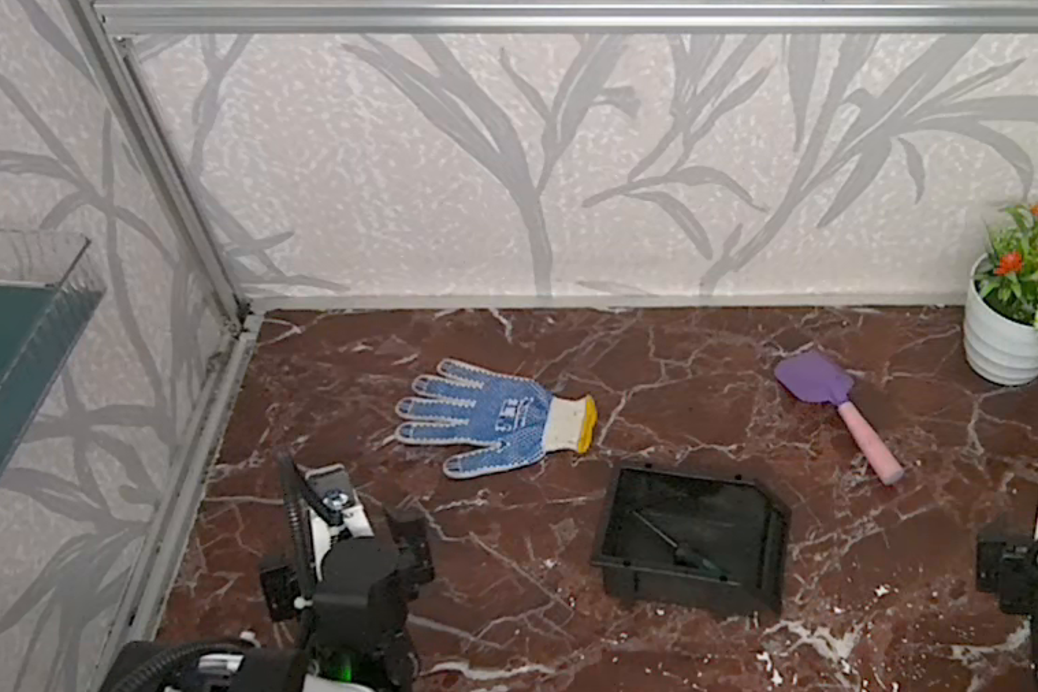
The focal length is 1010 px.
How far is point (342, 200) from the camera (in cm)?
116.3
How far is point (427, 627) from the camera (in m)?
0.96
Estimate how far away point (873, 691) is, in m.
0.92
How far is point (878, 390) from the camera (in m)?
1.16
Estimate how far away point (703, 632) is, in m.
0.96
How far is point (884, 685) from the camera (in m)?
0.93
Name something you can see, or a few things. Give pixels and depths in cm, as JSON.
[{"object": "blue white work glove", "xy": [502, 423], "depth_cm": 111.7}, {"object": "purple pink toy spatula", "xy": [807, 372], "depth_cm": 116.9}]
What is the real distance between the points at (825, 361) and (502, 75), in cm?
47.9
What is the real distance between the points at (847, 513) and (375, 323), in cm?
60.7
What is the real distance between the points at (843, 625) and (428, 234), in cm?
65.7
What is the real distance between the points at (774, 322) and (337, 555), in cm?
63.7
